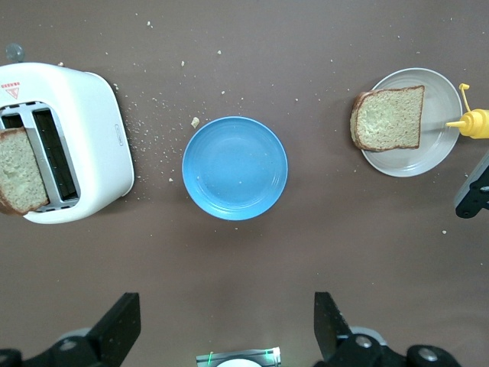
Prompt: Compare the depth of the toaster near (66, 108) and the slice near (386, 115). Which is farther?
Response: the slice

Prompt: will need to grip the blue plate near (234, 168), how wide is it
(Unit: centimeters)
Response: 19.7 cm

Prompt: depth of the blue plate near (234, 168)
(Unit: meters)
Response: 0.576 m

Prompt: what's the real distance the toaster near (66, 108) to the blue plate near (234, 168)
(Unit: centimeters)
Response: 29.3 cm

